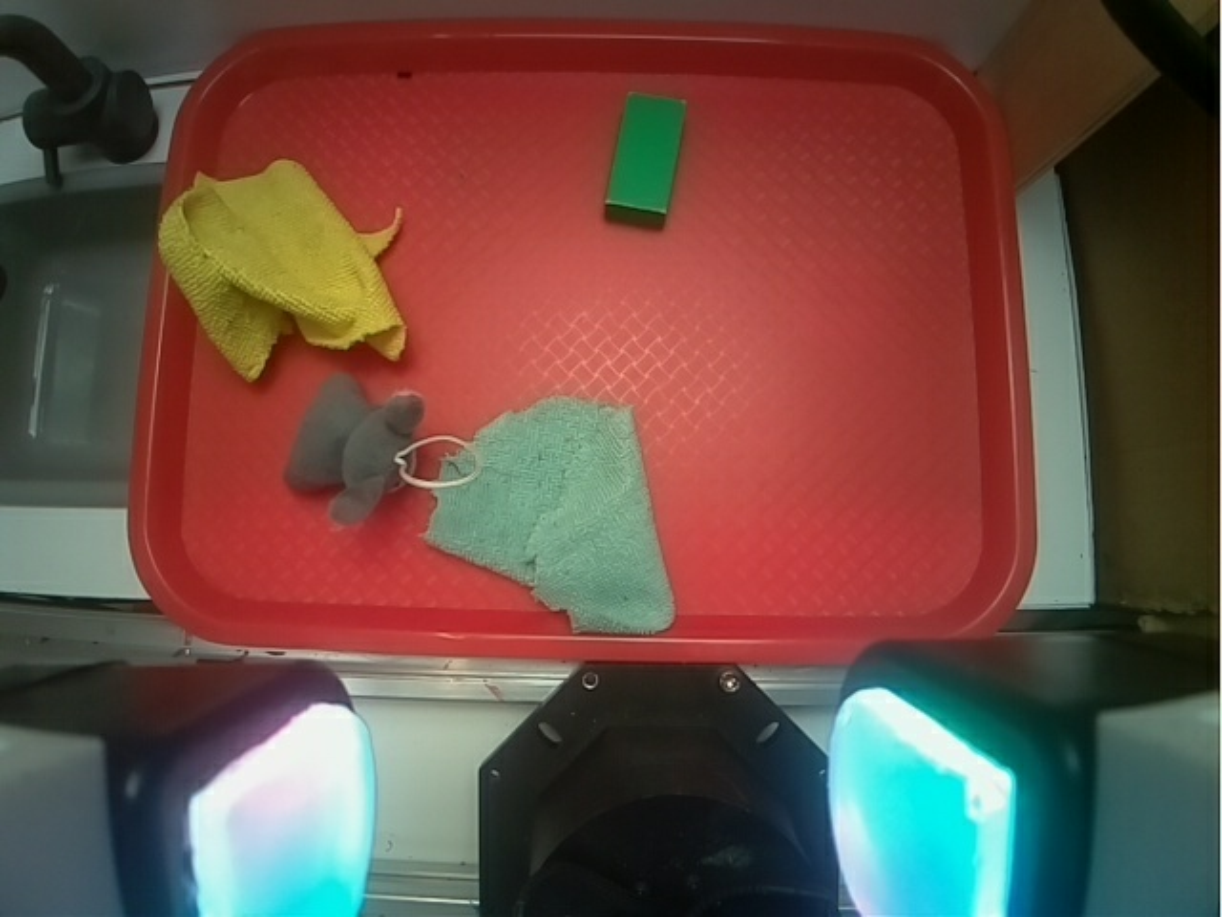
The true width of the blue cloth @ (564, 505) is 0.096 meters.
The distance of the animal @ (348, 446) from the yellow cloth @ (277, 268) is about 0.086 meters.
